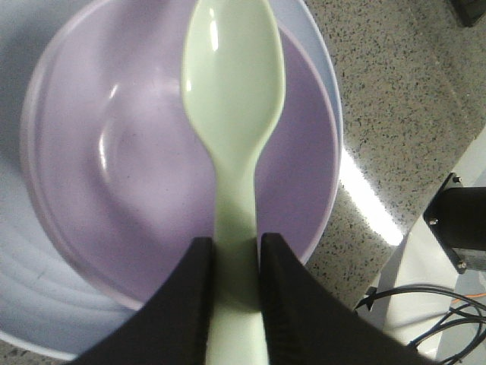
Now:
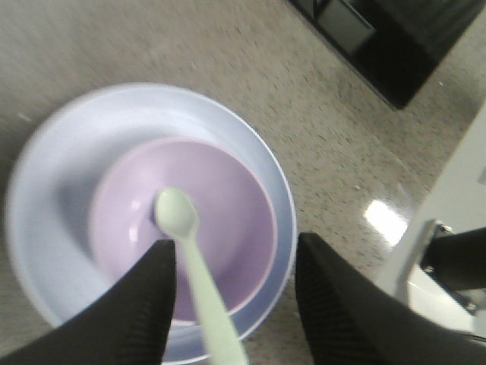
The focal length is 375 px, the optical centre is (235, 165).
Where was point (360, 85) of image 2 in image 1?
out of view
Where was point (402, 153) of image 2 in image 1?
[459, 84]
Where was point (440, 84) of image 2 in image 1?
out of view
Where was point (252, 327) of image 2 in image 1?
hidden
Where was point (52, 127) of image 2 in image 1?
out of view
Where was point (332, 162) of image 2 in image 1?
[382, 80]
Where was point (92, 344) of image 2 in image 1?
on the gripper
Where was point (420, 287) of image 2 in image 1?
[427, 241]
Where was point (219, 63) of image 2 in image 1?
out of view
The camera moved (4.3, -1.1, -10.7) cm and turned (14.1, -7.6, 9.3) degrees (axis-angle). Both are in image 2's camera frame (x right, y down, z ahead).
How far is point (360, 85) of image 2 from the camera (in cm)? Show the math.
In image 1: out of view, so can't triangulate
Depth by eye ≈ 43.4 cm
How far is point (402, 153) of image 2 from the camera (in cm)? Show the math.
In image 1: (459, 84)
Lens distortion: small
Corrected for the turn = (459, 84) rotated by (-14.1, 7.6, -9.3) degrees = (513, 133)
Parallax in x = 513 − 402 = 111 px
Pixels from centre = 513 − 235 = 278 px
Depth = (focal length × move right − pixels from centre × move ahead) / parallax = (375 × 4.3 − 278 × (-10.7)) / 111 = (1612.5 − (-2974.6)) / 111 = 4587.1 / 111 = 41.3 cm
